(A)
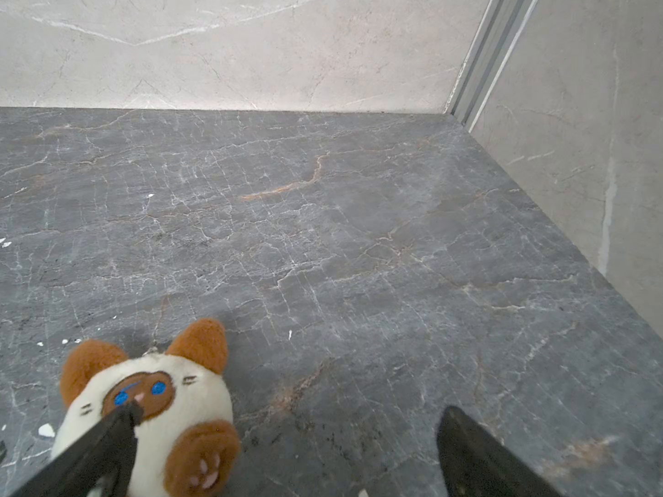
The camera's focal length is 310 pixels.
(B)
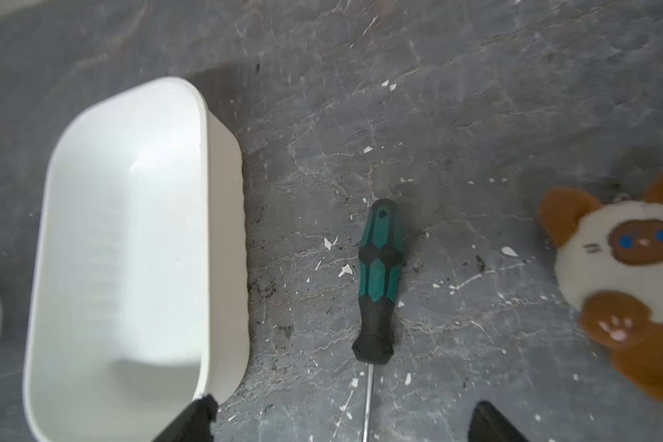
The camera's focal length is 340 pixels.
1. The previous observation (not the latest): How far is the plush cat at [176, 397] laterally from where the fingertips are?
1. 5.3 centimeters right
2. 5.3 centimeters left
2.
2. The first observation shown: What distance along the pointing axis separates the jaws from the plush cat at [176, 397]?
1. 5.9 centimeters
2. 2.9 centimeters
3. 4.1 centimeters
2.
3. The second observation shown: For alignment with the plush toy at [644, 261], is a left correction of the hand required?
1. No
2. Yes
1.
